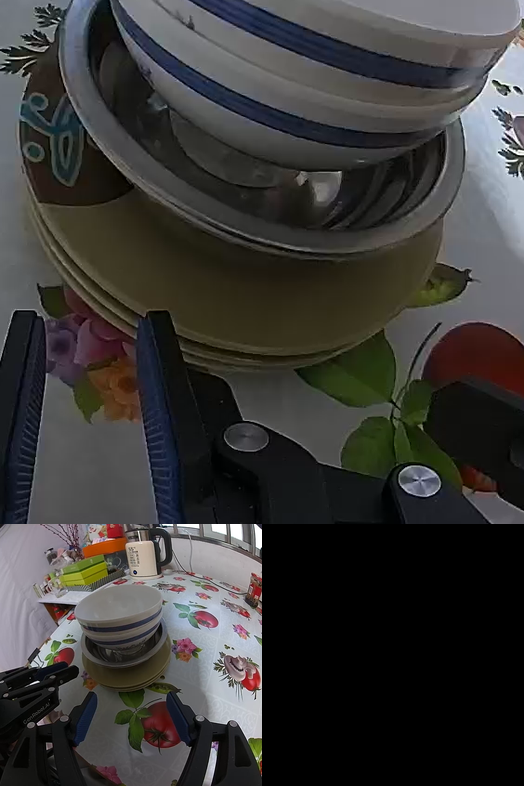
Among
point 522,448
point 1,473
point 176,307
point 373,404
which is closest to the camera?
point 1,473

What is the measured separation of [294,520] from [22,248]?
0.458 feet

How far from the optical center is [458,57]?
106 millimetres

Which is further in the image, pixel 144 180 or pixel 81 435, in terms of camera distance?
pixel 81 435

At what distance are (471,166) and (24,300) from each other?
21.2cm

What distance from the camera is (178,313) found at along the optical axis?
0.485ft

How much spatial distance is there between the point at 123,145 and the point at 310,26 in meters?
0.055

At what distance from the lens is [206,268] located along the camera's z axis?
0.516ft

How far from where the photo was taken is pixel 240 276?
159 mm

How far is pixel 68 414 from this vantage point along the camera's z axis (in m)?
0.157

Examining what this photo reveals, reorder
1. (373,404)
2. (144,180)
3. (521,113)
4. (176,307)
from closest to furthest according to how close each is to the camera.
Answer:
1. (144,180)
2. (176,307)
3. (373,404)
4. (521,113)

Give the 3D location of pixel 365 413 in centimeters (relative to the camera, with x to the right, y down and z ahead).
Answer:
(3.7, 5.1, 19.0)

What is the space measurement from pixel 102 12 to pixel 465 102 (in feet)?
0.347

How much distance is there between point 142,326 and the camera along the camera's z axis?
0.374ft

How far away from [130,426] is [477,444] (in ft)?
0.323

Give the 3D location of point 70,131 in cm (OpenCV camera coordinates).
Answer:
(-5.8, -4.0, 16.4)

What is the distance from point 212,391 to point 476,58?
3.32 inches

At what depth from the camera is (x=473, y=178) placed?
0.864 feet

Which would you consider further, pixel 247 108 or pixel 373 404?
pixel 373 404

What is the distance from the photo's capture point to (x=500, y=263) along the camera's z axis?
0.243m

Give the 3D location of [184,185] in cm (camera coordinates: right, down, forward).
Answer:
(-1.8, -1.8, 13.0)

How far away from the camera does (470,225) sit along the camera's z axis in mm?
248

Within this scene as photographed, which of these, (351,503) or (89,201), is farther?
(89,201)
